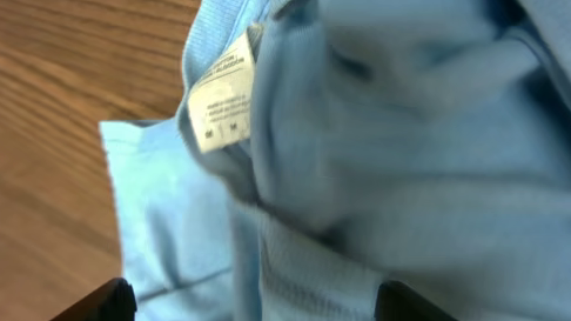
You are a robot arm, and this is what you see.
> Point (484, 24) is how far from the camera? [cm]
Around 12.9 centimetres
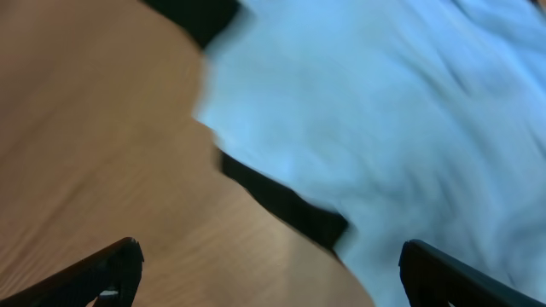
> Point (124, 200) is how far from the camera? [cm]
Around 28.8 centimetres
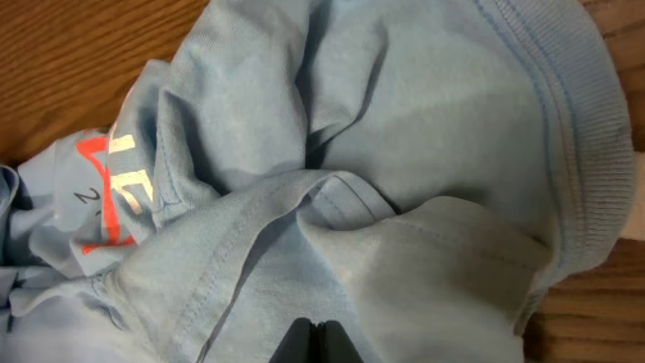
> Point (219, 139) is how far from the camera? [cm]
Around 16.0 centimetres
